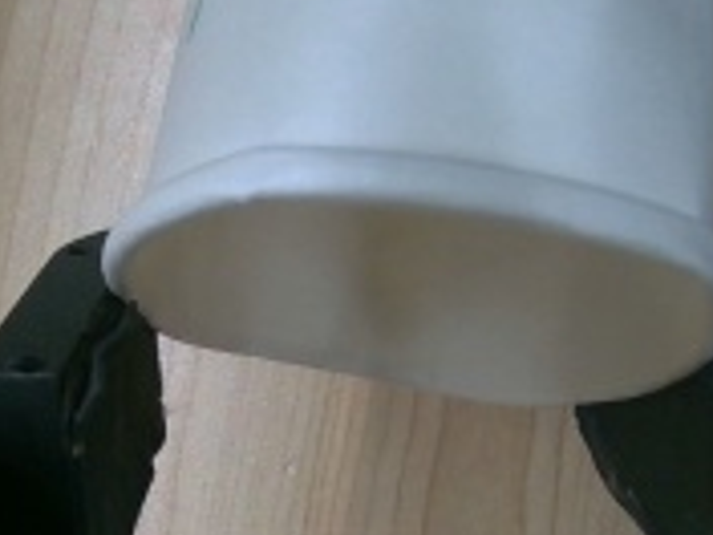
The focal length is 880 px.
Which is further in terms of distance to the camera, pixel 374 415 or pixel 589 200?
pixel 374 415

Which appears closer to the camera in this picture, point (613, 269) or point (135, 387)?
point (613, 269)

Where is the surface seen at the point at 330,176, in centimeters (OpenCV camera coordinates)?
(-0.2, -0.7, 6.4)

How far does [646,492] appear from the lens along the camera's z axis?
0.097m

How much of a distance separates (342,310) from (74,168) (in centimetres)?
12.1

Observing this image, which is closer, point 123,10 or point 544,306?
point 544,306

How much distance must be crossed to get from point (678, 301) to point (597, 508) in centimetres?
10.5

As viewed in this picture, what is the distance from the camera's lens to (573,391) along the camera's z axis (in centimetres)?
9.2

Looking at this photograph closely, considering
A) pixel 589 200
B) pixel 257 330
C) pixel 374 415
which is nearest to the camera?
pixel 589 200

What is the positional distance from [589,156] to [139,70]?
143 mm

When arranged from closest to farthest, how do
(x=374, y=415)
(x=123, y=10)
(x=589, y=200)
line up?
(x=589, y=200) → (x=374, y=415) → (x=123, y=10)

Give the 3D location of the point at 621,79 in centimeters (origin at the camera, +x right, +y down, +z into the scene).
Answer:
(2.0, -1.4, 6.8)

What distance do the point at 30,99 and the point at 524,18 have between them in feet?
0.487

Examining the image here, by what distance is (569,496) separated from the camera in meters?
0.166

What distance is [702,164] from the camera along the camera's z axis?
71 millimetres

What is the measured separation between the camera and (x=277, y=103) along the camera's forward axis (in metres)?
0.068

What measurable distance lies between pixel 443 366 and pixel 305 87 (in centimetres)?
3.6

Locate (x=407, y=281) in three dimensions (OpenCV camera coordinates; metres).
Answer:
(0.004, 0.001, 0.075)

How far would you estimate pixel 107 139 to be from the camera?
186mm

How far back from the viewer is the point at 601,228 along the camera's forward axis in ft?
0.212

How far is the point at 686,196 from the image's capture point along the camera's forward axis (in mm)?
68

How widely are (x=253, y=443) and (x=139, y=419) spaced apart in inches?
3.10

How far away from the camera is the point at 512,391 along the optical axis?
94 millimetres
